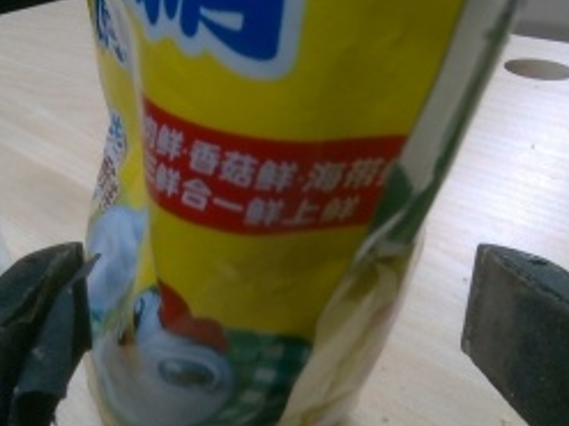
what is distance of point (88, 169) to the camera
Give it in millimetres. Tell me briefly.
The picture puts point (88, 169) at a depth of 279 mm.

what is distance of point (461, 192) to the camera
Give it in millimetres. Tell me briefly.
The picture puts point (461, 192) at a depth of 268 mm.

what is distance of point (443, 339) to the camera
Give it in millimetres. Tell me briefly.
The picture puts point (443, 339) at a depth of 186 mm.

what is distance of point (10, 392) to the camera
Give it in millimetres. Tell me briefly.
The picture puts point (10, 392) at a depth of 62 mm.

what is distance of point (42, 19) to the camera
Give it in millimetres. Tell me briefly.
The picture puts point (42, 19) at a depth of 539 mm.

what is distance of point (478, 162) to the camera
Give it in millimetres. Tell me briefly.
The picture puts point (478, 162) at a depth of 294 mm.

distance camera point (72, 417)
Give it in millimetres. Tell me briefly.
The distance from the camera to point (72, 417) is 151 mm.

